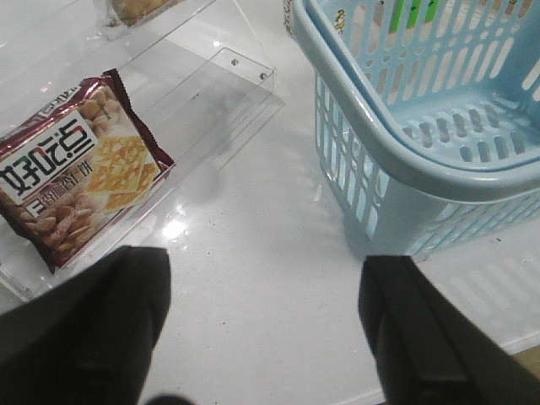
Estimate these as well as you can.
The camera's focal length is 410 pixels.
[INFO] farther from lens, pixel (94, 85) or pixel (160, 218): pixel (160, 218)
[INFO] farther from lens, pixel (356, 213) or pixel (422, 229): pixel (356, 213)
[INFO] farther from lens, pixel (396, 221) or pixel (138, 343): pixel (396, 221)
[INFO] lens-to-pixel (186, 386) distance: 32.7 cm
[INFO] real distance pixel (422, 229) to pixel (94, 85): 28.5 cm
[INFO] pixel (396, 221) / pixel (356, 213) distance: 7.3 cm
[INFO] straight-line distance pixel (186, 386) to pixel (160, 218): 15.7 cm
